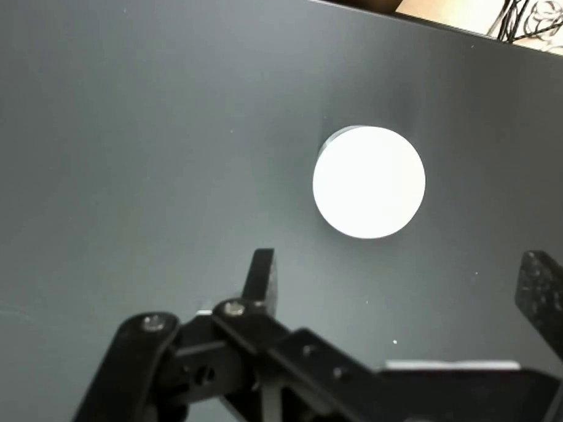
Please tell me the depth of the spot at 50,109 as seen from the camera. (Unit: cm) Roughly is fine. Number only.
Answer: 31
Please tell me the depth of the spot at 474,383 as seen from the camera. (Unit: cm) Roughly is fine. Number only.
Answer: 9
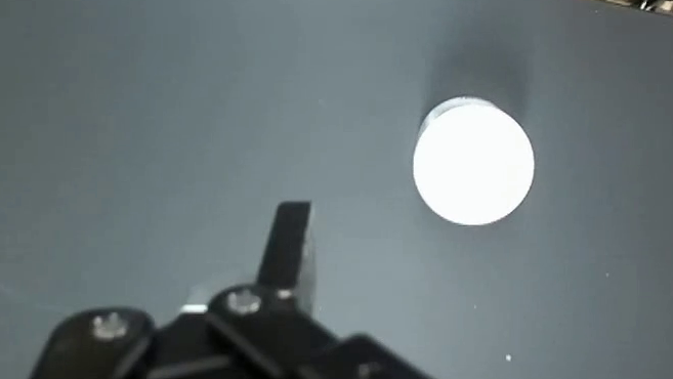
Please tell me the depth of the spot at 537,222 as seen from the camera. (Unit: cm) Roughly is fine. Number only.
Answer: 43
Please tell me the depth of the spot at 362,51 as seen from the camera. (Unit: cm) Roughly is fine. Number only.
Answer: 42
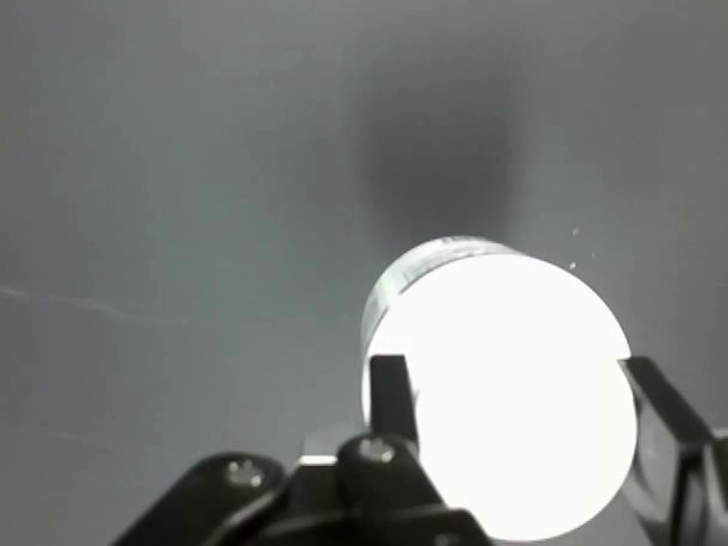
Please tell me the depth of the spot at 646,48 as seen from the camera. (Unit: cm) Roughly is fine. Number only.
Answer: 32
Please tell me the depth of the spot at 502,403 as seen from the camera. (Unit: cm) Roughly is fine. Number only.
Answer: 17
